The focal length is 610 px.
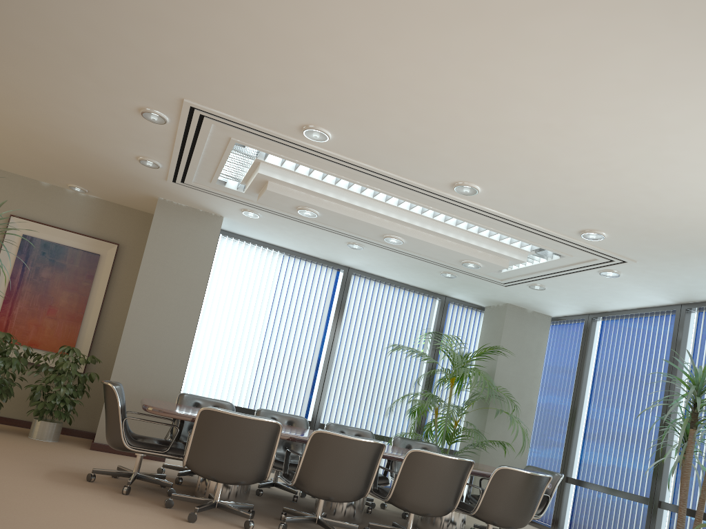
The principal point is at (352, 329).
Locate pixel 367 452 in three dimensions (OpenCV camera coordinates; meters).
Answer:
(0.11, 0.98, 4.82)

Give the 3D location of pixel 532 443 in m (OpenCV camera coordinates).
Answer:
(2.71, 1.74, 9.18)

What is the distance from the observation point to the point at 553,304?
8.42 meters

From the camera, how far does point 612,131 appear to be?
12.3 feet

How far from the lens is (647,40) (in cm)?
288

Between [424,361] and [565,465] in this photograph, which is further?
[424,361]

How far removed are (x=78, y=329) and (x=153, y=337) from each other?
4.10 feet

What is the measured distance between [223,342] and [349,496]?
12.9 feet

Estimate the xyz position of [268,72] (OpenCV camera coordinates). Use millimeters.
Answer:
(-542, -1649, 3905)

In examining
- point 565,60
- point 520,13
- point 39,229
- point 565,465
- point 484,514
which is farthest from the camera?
point 565,465

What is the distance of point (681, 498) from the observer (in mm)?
5561

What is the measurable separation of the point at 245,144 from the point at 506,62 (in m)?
2.52

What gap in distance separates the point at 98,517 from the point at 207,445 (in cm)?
86

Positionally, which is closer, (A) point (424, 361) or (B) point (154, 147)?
(B) point (154, 147)

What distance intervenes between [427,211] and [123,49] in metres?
3.05

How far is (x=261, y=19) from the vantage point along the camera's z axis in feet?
11.0

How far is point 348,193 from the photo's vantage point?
574 cm

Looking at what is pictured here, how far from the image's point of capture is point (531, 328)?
9.02 meters

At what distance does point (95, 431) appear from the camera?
7755mm

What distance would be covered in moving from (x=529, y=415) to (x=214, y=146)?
19.6 ft

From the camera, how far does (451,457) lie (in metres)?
5.00

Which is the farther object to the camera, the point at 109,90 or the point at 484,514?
the point at 484,514

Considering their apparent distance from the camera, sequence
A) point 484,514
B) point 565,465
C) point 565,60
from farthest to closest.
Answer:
point 565,465
point 484,514
point 565,60
